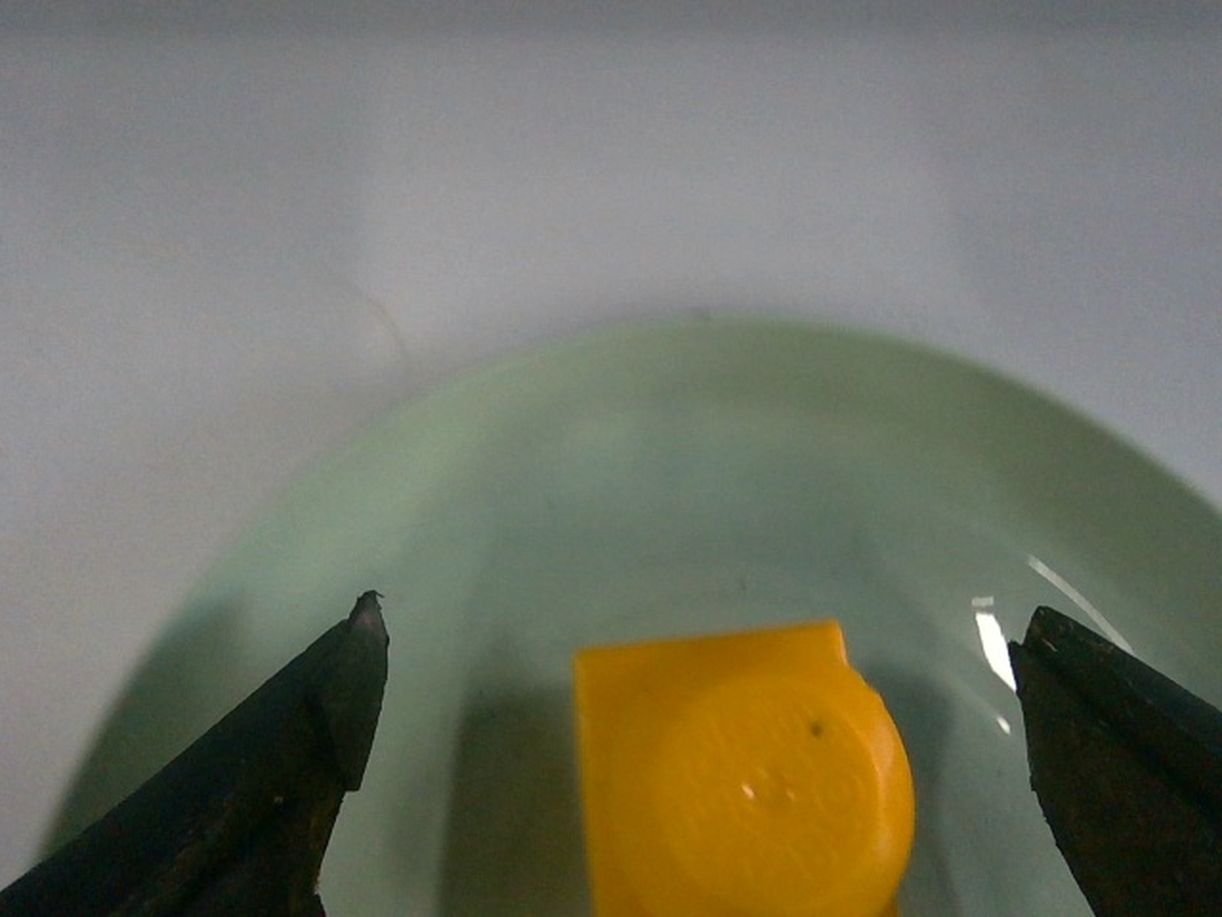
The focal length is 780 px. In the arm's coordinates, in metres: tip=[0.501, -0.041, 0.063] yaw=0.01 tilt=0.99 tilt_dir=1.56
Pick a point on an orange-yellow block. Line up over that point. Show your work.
Orange-yellow block: at (749, 778)
Going straight down, the gripper lands at: (703, 655)
Offset right in the picture: about 0.002 m
Offset up in the picture: about -0.016 m
Picture right, in the arm's axes = (cos(yaw), sin(yaw)) = (cos(0.01), sin(0.01)) = (1.000, 0.010)
Picture up, in the arm's axes = (-sin(yaw), cos(yaw)) = (-0.010, 1.000)
Move = offset right * picture right + offset up * picture up = 0.002 * (1.000, 0.010) + (-0.016) * (-0.010, 1.000) = (0.002, -0.016) m
Target = tip + move = (0.501, -0.041) + (0.002, -0.016) = (0.503, -0.057) m
Distance to move = sqrt(0.002^2 + (-0.016)^2) = 0.016 m
Lined up to begin with (within 0.02 m)? 0.016 < 0.02, so yes
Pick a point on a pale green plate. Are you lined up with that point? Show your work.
Pale green plate: at (690, 476)
Going straight down, the gripper lands at: (703, 655)
Offset right in the picture: about 0.001 m
Offset up in the picture: about 0.034 m
Picture right, in the arm's axes = (cos(yaw), sin(yaw)) = (cos(0.01), sin(0.01)) = (1.000, 0.010)
Picture up, in the arm's axes = (-sin(yaw), cos(yaw)) = (-0.010, 1.000)
Move = offset right * picture right + offset up * picture up = 0.001 * (1.000, 0.010) + 0.034 * (-0.010, 1.000) = (0.001, 0.034) m
Target = tip + move = (0.501, -0.041) + (0.001, 0.034) = (0.502, -0.007) m
Distance to move = sqrt(0.001^2 + 0.034^2) = 0.034 m
Lined up (within 0.02 m)? 0.034 >= 0.02, so no
